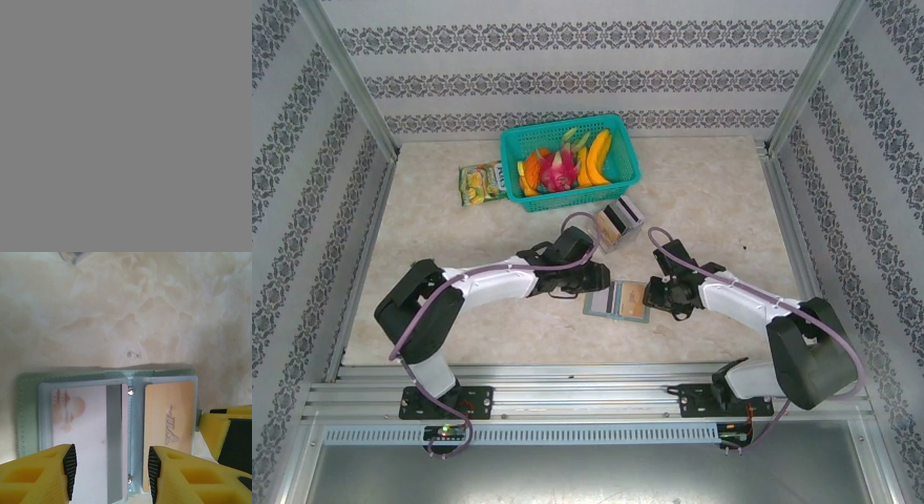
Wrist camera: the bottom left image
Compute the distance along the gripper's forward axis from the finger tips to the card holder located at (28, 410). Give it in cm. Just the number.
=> 3.3
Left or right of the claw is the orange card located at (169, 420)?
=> right
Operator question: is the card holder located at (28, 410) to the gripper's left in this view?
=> yes
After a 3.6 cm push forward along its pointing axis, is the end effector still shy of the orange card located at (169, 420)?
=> yes
